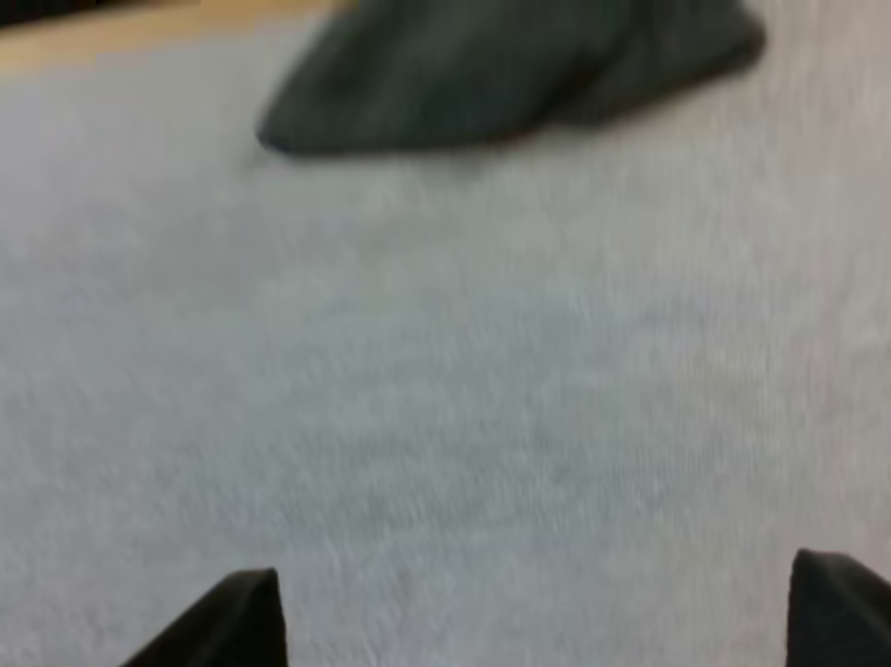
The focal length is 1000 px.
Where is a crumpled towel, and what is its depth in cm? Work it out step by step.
Position in the image: (498, 68)
Edge pixels: (287, 78), (709, 78)
Size in pixels = 709 − 287 = 422 px
True size ≈ 23.4 cm
Depth = focal length × true size / size in pixels = 1000 × 23.4 / 422 = 55.5 cm
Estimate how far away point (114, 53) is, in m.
0.674
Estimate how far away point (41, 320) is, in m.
0.573
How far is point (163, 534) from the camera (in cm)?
48.7
